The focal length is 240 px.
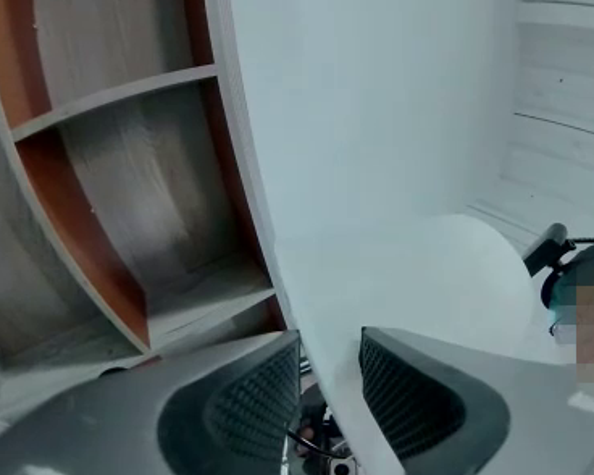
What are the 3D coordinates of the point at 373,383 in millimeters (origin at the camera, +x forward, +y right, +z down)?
(101, 33, 68)

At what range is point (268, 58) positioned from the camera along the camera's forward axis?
1.125ft

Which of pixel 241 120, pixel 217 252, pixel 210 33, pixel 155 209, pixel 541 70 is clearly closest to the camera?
pixel 210 33

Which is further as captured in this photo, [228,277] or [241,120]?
[228,277]

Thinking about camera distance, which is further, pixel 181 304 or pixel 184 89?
pixel 181 304

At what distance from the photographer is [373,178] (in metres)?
0.607

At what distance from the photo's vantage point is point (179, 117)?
31.7 centimetres

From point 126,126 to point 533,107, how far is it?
1812 mm

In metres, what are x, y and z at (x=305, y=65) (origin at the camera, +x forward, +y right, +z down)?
(0.376, 0.008, -0.307)

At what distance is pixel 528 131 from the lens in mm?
992

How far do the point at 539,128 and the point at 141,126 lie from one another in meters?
1.816

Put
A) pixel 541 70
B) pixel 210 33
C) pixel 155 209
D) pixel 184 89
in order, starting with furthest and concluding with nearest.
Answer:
pixel 541 70 > pixel 155 209 > pixel 184 89 > pixel 210 33

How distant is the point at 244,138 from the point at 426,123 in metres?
0.616

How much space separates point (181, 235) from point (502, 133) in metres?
1.538

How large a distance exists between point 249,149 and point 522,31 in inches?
63.04

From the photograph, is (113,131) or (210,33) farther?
(113,131)

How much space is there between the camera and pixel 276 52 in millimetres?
343

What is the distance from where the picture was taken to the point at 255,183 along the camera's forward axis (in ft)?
0.984

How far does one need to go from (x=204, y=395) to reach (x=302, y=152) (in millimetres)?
458

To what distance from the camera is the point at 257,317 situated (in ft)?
1.979

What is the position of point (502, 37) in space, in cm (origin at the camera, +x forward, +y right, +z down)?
(61.8, 86.7, -86.2)

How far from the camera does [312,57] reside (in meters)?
0.373

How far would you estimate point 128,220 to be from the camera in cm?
34.7
